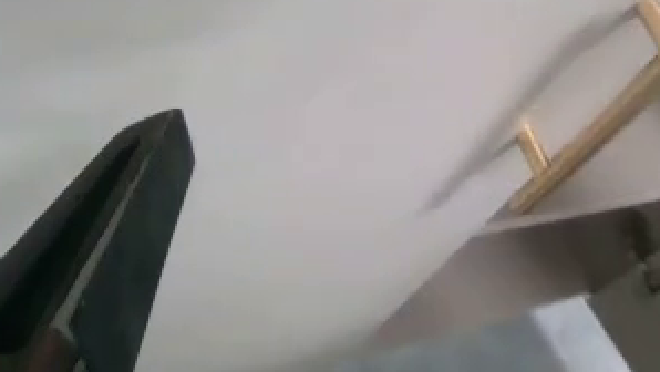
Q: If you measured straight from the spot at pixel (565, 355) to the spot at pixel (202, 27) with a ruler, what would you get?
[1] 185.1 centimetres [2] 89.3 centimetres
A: [2]
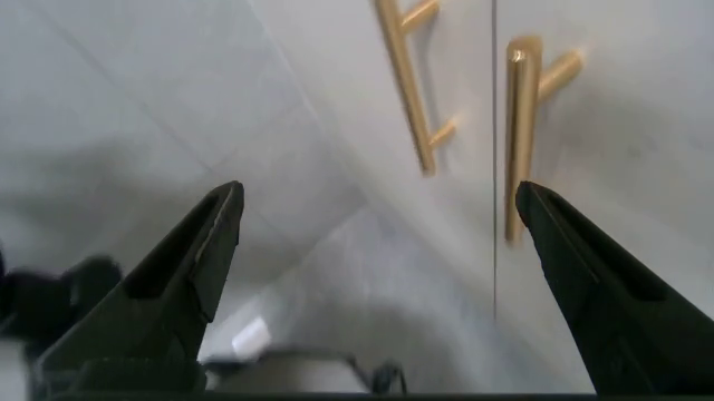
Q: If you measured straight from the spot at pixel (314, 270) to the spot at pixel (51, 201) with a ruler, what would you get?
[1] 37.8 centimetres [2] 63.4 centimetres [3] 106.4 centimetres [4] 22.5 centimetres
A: [2]
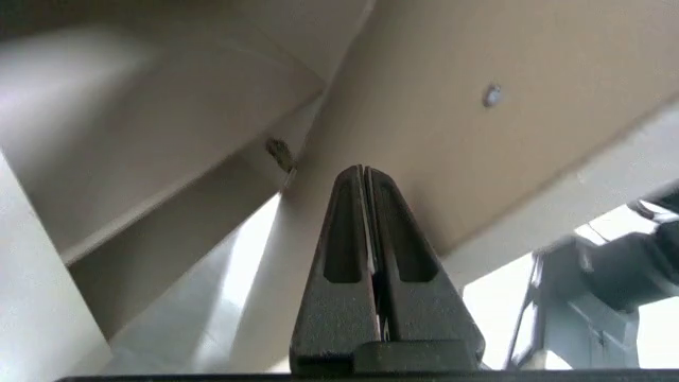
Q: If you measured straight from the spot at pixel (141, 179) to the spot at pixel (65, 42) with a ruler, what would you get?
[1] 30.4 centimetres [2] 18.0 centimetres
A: [2]
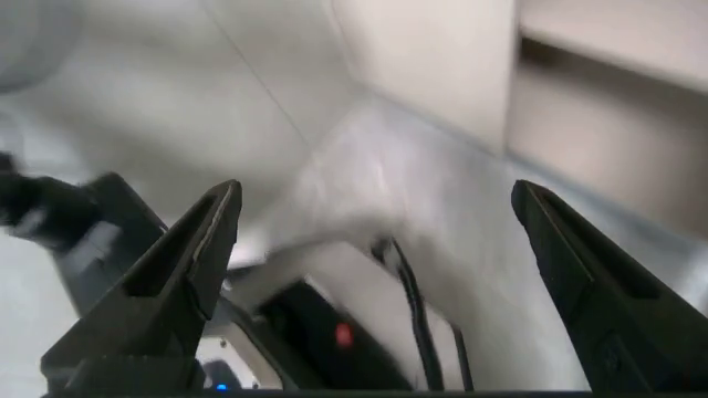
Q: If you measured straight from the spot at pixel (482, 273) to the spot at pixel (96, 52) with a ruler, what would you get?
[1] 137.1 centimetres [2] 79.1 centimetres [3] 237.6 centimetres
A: [2]
